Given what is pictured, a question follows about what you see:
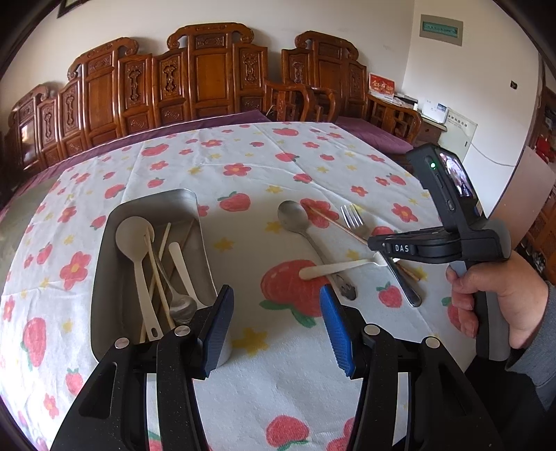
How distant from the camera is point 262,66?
3.288 feet

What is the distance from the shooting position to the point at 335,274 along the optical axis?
0.794ft

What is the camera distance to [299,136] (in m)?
0.566

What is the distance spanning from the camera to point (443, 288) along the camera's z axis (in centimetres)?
23.2

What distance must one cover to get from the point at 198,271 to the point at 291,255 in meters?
0.112

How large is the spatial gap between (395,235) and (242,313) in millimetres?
180

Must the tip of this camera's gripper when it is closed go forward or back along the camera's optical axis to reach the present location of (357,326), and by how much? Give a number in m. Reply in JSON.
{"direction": "back", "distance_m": 0.054}

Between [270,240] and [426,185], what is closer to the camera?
[426,185]

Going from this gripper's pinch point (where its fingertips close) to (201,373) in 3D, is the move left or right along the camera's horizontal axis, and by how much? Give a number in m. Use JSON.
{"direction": "left", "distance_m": 0.027}

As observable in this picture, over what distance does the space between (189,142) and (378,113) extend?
1.396 meters

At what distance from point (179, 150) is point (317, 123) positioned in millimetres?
505

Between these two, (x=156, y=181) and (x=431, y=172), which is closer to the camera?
(x=431, y=172)

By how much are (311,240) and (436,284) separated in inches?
7.76

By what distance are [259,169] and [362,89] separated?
1.485 metres

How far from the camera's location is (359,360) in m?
0.061

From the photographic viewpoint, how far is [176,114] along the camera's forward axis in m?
0.992

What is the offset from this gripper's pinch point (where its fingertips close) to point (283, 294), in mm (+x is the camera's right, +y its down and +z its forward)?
(6, 27, 90)

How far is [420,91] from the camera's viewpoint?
4.072 feet

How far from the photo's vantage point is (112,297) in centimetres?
16.8

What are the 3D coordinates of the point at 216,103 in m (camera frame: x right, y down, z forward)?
(-0.360, -0.779, 1.044)

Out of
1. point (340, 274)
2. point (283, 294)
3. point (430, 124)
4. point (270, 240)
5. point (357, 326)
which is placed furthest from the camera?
point (430, 124)

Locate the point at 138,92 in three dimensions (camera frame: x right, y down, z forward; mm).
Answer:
(-798, -821, 817)

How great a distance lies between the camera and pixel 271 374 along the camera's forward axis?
16.0 cm

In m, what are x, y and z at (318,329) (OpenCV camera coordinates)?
(0.040, 0.092, 0.194)

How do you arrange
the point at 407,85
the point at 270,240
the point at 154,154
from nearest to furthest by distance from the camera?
the point at 270,240, the point at 154,154, the point at 407,85

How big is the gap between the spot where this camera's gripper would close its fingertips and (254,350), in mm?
86

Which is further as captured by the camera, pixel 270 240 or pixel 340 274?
pixel 270 240
